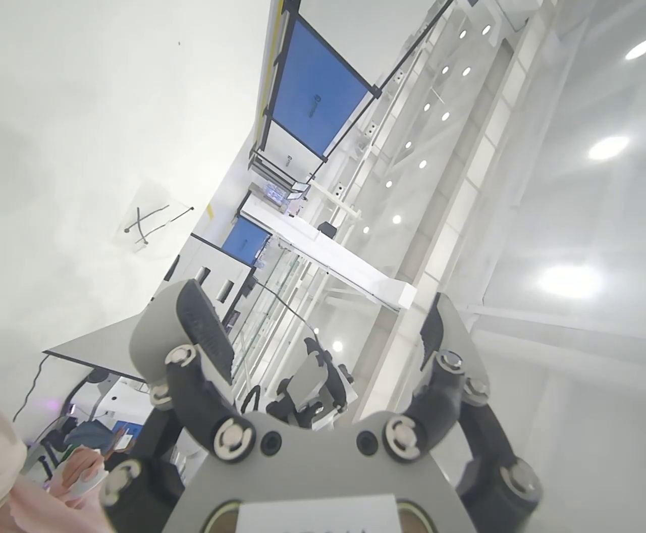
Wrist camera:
Estimate depth: pixel <513, 104>. -> 4.09 m
For this image, determine the depth of pixel <534, 375>. -> 2.79 m
How much distance separates the camera from pixel <481, 189>? -> 4.17 m
Which is further off, pixel <544, 350> or pixel <385, 205>? -> pixel <385, 205>
I'd like the distance from the camera to pixel <157, 243>. -> 0.44 m
What's the spatial distance between pixel <385, 205> and pixel <534, 375>? -> 4.09 m
Tell me the distance from the camera to pixel <558, 456>. -> 2.34 m
